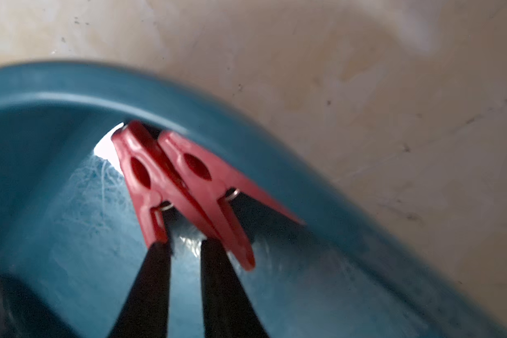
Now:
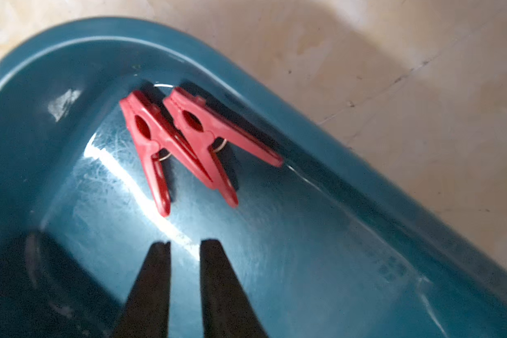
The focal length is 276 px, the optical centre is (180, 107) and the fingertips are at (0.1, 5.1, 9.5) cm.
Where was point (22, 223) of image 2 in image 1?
out of view
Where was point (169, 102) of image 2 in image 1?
[167, 143]
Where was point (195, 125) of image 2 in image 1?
[202, 172]
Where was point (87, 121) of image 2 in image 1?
[68, 150]
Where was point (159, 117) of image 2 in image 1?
[162, 160]
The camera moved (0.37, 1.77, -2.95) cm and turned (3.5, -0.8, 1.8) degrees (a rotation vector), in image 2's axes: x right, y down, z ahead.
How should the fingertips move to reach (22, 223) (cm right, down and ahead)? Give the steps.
In image 1: out of view, so can't triangulate
Estimated depth ≈ 13.9 cm
Right of the camera ≈ -8.0 cm
Down from the camera ≈ 5.5 cm
Offset = (right, down, depth) − fingertips = (-8.0, 5.5, 13.9) − (0.1, 5.1, 9.5) = (-8.1, 0.4, 4.4) cm
Is that point where the fingertips would close? no
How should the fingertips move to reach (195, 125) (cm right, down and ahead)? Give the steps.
In image 1: (202, 172)
Lens distortion: small
With the camera's turn undone = (202, 172) rotated by (-3.5, 0.8, -1.8) degrees = (209, 189)
Disparity in y = 189 − 125 = 64 px
Pixels from centre = 189 − 107 = 82 px
Depth = (focal length × move down − pixels from centre × move ahead) / disparity = (276 × 1.77 − 82 × (-2.95)) / 64 = (488.52 − (-241.9)) / 64 = 730.42 / 64 = 11.4 cm
Right of the camera = (x − centre x) × depth / focal length = (195 − 180) × 11.4 / 276 = 0.6 cm
Down from the camera = (y − centre y) × depth / focal length = (125 − 107) × 11.4 / 276 = 0.7 cm
Offset = (right, down, depth) − fingertips = (0.6, 0.7, 11.4) − (0.1, 5.1, 9.5) = (0.5, -4.4, 1.9) cm
Is that point where the fingertips would close? no
